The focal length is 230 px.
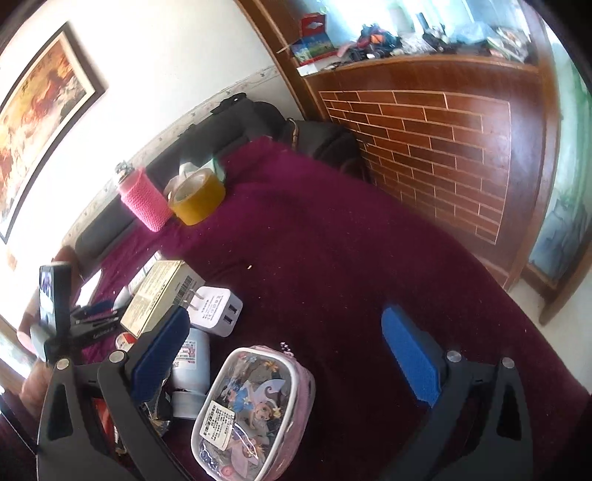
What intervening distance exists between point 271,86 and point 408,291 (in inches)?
67.38

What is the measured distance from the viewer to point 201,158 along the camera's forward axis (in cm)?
128.3

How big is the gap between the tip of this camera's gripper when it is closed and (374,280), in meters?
0.067

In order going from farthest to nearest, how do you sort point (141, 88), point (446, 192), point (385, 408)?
point (141, 88) > point (446, 192) > point (385, 408)

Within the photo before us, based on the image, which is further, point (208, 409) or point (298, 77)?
point (298, 77)

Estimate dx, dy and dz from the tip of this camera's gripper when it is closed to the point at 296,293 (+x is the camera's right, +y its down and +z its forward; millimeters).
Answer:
(8, 4, 51)

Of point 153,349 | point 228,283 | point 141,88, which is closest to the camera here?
point 153,349

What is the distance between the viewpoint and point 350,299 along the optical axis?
15.3 centimetres

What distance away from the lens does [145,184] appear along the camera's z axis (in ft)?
1.343

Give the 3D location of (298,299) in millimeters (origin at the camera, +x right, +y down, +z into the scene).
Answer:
(10, 44, 175)

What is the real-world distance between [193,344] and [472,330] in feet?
0.646

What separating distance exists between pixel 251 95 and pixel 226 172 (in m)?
1.272

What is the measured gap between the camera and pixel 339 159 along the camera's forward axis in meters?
0.985

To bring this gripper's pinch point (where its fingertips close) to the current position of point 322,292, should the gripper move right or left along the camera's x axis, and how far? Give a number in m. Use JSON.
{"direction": "right", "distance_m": 0.027}

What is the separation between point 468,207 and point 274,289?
2.471ft

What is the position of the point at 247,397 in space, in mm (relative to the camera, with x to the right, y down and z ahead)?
(-22, 88, 107)

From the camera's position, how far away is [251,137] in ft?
4.239

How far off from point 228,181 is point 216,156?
1.014 m

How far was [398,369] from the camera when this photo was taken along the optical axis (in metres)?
0.105

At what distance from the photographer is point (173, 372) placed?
0.465 feet

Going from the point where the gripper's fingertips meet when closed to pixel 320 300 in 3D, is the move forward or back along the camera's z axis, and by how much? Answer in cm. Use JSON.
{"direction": "forward", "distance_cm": 3.6}

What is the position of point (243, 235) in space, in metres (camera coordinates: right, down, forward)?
(-0.052, -0.009, 0.277)

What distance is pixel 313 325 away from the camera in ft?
0.502

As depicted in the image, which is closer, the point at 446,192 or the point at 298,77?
the point at 446,192

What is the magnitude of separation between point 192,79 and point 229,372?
1.695m

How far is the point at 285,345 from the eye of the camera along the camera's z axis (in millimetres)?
151
